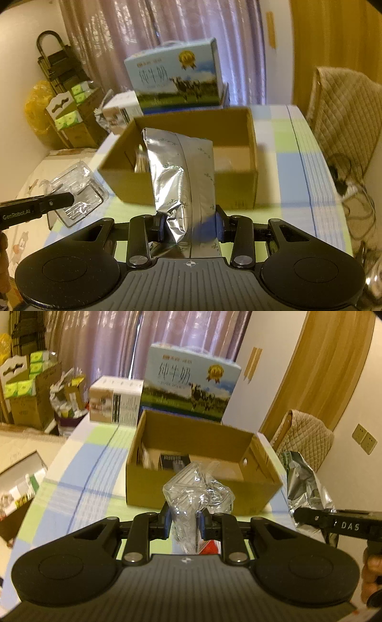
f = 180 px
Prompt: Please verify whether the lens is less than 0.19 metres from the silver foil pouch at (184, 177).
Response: yes

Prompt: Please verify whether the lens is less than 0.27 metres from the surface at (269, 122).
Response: no

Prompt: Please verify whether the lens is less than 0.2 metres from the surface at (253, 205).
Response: no

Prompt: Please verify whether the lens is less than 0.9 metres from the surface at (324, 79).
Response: yes

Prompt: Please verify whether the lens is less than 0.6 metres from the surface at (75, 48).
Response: no

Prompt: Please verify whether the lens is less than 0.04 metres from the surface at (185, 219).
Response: no

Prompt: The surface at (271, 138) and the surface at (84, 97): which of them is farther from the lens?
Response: surface at (84, 97)

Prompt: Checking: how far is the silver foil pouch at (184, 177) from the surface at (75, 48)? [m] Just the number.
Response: 2.237

